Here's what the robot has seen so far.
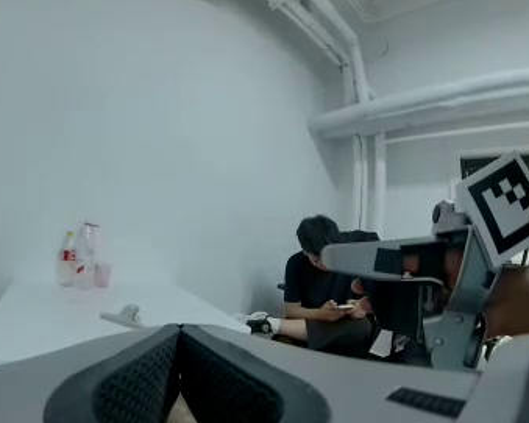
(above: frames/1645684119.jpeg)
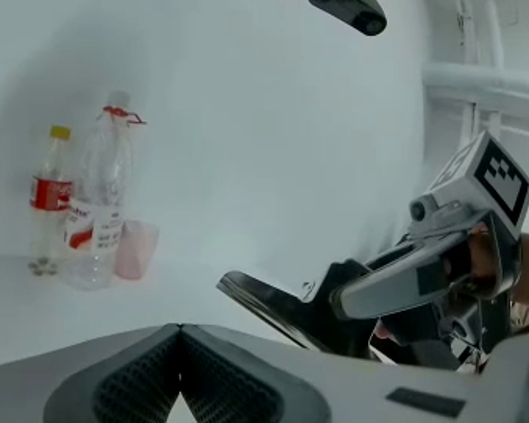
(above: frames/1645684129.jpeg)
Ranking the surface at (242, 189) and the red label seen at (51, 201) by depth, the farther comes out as the surface at (242, 189).
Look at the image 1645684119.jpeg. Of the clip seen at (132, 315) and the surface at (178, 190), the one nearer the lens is the clip seen at (132, 315).
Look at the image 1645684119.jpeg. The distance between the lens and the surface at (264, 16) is 1.762 m.
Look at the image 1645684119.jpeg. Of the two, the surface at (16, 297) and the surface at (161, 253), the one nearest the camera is the surface at (16, 297).
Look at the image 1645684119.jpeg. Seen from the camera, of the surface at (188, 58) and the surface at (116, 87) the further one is the surface at (188, 58).
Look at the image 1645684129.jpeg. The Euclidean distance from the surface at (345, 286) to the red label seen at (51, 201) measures 0.364 m.
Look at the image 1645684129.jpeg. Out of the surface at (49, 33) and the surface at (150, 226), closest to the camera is the surface at (49, 33).
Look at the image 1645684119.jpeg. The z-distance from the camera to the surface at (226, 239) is 1.437 m.
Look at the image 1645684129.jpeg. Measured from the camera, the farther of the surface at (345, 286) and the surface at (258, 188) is the surface at (258, 188).
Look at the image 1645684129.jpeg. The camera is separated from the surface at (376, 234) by 1.335 m.
